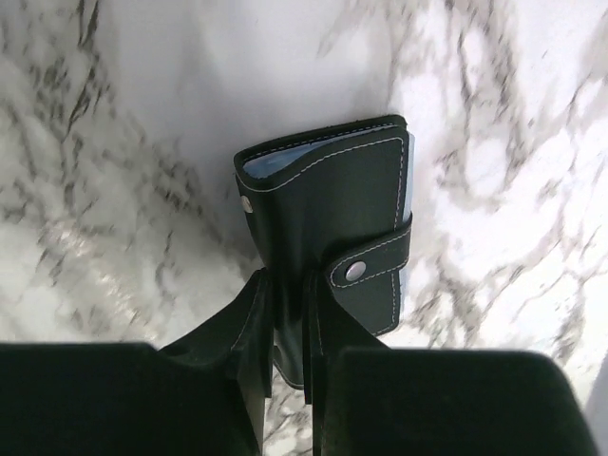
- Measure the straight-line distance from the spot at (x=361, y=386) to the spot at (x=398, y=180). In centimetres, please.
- Looks like 11.7 centimetres.
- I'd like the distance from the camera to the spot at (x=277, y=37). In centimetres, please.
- Around 11.4 centimetres.
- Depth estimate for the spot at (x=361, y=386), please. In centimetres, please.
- It's about 3.2 centimetres away.
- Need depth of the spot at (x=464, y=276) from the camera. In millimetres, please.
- 219 millimetres from the camera.
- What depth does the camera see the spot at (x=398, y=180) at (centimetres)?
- Approximately 14.0 centimetres.
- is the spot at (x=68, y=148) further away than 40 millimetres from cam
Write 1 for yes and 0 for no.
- 1
